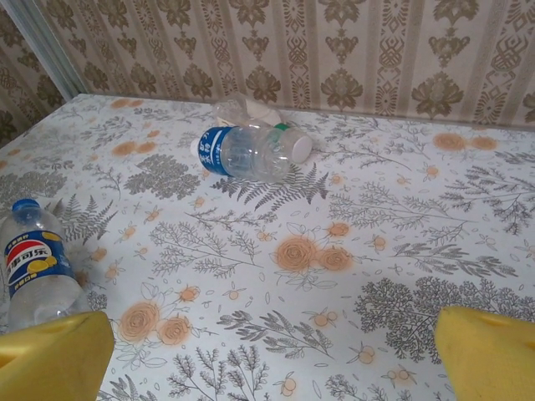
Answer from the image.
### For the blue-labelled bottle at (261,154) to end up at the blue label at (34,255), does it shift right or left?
Left.

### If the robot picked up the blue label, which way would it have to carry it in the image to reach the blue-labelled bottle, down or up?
Up.

